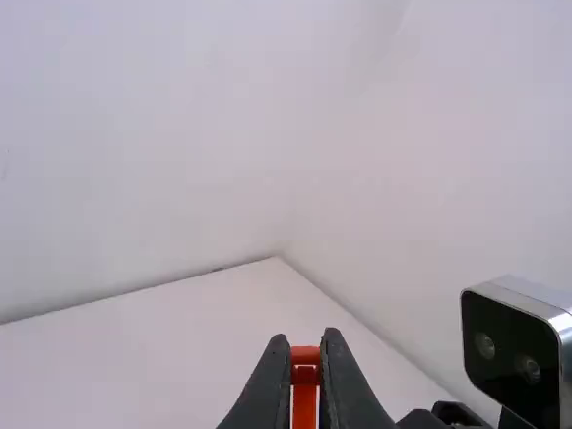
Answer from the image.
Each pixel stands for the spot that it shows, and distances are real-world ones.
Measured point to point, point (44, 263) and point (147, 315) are 0.173 metres apart.
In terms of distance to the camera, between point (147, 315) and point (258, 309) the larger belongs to point (258, 309).
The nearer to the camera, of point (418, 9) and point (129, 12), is point (129, 12).
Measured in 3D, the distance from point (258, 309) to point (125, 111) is 0.461 metres.
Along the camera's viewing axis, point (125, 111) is 0.487 metres out.
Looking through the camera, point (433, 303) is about 0.847 metres away.
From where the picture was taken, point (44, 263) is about 0.514 metres away.
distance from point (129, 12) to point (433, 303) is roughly 0.781 metres
